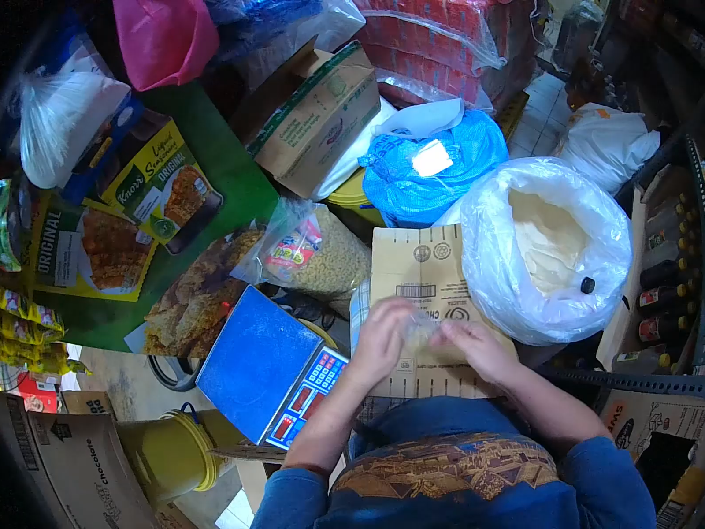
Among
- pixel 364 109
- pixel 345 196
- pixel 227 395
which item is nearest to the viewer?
pixel 227 395

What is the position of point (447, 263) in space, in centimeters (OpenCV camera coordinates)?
(17.6, -0.3, 48.8)

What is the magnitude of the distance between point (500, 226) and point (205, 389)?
0.730m

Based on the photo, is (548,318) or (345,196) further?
(345,196)

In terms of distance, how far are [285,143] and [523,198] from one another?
0.515m

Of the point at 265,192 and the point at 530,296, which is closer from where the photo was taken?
the point at 530,296

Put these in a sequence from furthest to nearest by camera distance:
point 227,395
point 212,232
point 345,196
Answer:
point 345,196 → point 227,395 → point 212,232

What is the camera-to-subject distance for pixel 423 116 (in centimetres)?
52.9

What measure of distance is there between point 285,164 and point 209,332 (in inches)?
17.52

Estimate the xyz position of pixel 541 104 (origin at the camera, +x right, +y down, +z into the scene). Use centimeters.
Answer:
(110.0, -100.3, 113.1)

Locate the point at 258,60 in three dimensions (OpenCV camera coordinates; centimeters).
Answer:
(-23.1, -46.0, 46.1)

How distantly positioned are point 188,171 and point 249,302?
33.8cm

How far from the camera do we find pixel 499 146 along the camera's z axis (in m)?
0.530

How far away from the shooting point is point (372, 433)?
0.380 m

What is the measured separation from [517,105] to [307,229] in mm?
1016

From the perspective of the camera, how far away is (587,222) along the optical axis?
1.200 ft

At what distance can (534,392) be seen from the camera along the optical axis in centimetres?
26.2

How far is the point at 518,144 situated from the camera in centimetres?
104.8

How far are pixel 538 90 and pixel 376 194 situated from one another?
1.610m

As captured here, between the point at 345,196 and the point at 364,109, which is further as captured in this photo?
the point at 345,196

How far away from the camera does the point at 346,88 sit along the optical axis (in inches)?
19.21

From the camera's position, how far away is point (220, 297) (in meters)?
0.584

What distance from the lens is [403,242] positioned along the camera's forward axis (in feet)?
1.752
